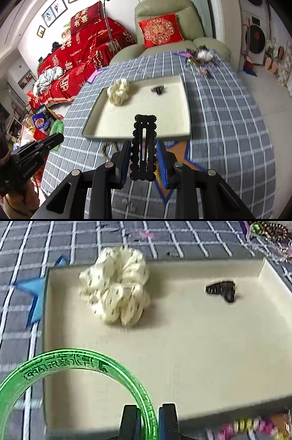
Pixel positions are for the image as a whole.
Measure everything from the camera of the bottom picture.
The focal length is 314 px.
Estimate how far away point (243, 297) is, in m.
0.39
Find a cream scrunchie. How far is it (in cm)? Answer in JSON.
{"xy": [119, 286], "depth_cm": 30.9}
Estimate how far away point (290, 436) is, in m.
0.26
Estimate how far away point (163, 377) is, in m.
0.29
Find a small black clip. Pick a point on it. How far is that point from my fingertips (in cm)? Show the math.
Where the fingertips would meet: pixel (150, 414), depth ~ 13.1 cm
Small black clip: pixel (222, 291), depth ~ 37.4 cm
Ahead = object depth - fingertip depth = 37.4 - 13.1 = 24.3 cm
Right of the fingertips ~ 8.8 cm
Down from the fingertips ~ -8.6 cm
Total distance = sqrt(ahead**2 + right**2 + down**2) = sqrt(24.3**2 + 8.8**2 + (-8.6)**2) = 27.2 cm
